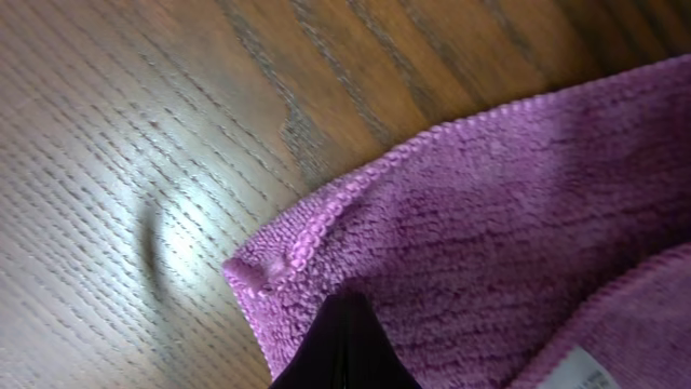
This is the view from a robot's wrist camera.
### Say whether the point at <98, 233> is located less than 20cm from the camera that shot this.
yes

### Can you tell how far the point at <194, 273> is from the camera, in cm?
Close to 10.3cm.

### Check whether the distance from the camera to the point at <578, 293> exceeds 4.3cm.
yes

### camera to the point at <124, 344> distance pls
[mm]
About 109mm.

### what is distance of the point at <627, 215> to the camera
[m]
Around 0.085m.

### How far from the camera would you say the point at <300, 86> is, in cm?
Depth: 9.0cm.

